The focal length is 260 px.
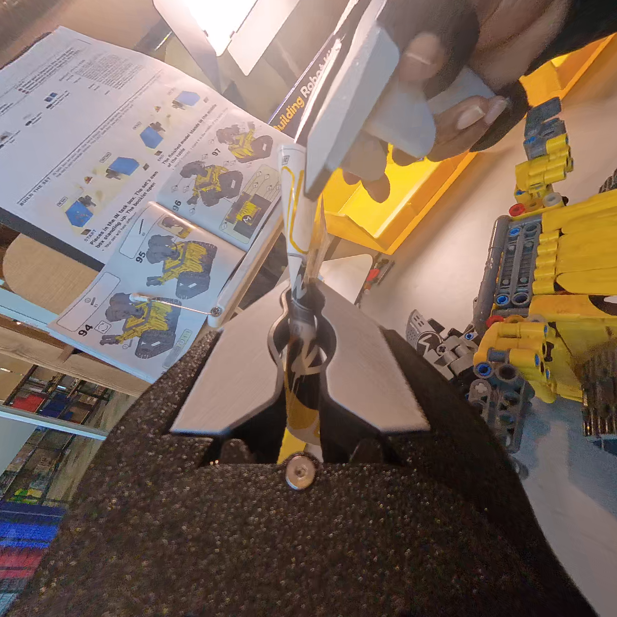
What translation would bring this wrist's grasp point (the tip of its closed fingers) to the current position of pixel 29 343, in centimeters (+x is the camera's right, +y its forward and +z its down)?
(-196.8, 167.1, 25.8)

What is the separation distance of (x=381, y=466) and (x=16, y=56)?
656 mm

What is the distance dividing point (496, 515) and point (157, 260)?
1.102 feet

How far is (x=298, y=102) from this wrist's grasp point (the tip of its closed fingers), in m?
0.583

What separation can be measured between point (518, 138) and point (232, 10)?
0.583 m

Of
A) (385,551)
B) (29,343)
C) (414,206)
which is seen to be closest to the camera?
(385,551)

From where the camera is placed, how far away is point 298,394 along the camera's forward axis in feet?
0.406

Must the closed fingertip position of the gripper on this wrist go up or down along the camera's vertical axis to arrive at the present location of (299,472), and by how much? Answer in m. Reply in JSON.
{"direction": "down", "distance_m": 0.048}

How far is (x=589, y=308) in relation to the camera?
0.112 meters

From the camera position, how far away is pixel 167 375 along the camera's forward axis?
0.255ft

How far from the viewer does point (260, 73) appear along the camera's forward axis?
0.554 metres

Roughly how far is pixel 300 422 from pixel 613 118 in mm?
404

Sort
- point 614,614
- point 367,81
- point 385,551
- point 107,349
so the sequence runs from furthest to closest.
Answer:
1. point 107,349
2. point 614,614
3. point 367,81
4. point 385,551

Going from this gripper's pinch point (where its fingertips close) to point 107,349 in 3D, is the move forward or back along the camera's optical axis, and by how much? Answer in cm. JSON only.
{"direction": "forward", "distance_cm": 11.9}

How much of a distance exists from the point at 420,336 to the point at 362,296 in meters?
0.204

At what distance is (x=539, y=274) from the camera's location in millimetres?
133

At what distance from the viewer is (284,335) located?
0.335 feet

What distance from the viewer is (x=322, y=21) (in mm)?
523

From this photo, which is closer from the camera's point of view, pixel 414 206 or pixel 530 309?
pixel 530 309

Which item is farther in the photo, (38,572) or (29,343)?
(29,343)

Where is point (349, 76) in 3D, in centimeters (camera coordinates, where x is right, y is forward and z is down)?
(1.6, 10.4, -9.3)

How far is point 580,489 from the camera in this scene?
0.150 meters

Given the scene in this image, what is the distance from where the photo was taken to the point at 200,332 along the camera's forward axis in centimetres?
30.0

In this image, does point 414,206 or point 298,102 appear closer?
point 414,206

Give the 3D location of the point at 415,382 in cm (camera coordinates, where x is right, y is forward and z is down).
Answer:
(3.2, 7.6, 2.2)

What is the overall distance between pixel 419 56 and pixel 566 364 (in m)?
0.166

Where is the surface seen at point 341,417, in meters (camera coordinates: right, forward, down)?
(0.009, 0.070, 0.029)
